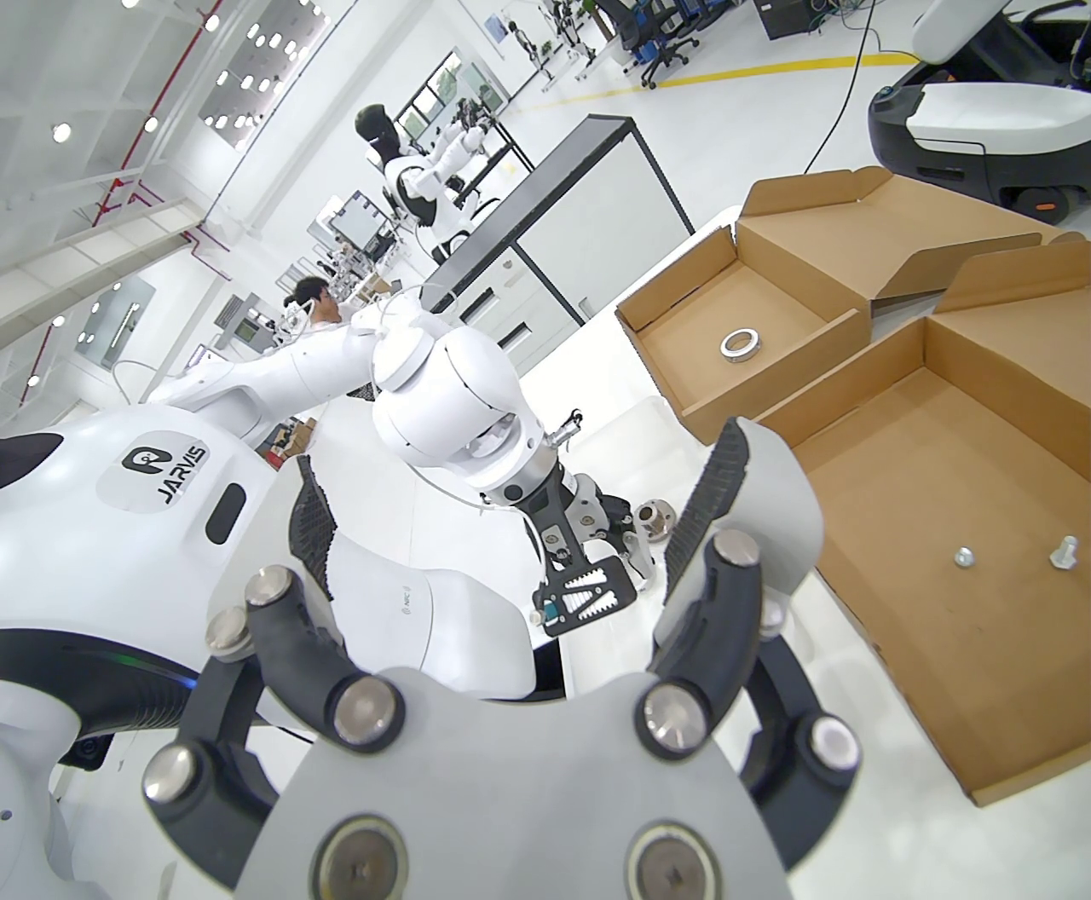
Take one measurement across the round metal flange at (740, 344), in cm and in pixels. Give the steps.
True span ≈ 5.3 cm
Endpoints: (722, 354), (759, 335)
Span in pixels = √((759 − 722)² + (354 − 335)²) = 42 px
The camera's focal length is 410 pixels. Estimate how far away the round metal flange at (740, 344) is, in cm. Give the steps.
Distance from the camera = focal length × true span / span in pixels = 410 × 5.3 / 42 = 51.7 cm
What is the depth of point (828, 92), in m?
1.971
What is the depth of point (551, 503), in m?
0.312
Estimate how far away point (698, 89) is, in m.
3.108
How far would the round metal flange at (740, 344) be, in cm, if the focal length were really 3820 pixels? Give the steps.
Distance from the camera = focal length × true span / span in pixels = 3820 × 5.3 / 42 = 482.0 cm
